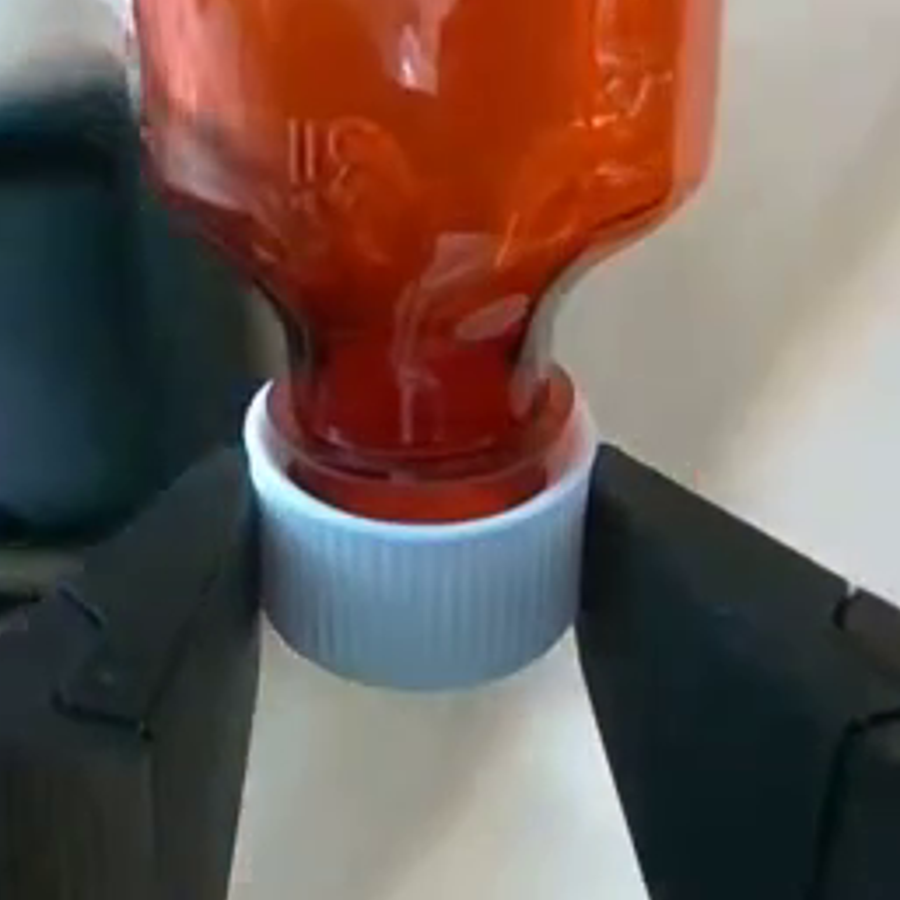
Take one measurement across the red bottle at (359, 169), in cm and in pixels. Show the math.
Actual size ≈ 4.1 cm
Opposite edges: (155, 169), (705, 169)
Size in the image = 705 - 155 = 550 px
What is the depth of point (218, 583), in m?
0.078
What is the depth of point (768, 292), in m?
0.196
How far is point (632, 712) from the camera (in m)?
0.088
